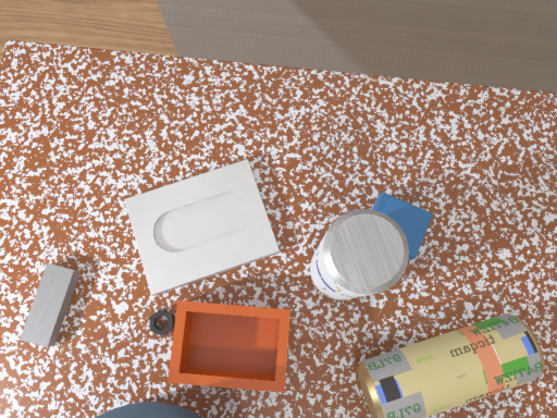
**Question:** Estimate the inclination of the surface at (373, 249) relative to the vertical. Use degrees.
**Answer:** 90

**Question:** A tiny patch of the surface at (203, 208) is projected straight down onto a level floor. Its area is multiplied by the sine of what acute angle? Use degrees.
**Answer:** 89

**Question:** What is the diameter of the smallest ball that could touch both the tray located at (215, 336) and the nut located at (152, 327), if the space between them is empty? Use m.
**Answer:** 0.007

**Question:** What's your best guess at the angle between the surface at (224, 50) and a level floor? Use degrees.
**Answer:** 90

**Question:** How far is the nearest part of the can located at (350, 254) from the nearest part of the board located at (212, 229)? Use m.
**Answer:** 0.029

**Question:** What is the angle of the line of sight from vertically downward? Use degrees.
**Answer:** 12

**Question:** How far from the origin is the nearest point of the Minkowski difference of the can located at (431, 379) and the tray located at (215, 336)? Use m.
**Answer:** 0.057

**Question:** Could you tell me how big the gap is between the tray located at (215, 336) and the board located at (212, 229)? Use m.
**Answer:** 0.014

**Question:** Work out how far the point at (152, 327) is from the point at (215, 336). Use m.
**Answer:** 0.054

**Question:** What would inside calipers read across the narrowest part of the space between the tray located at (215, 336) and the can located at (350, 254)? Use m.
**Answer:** 0.030

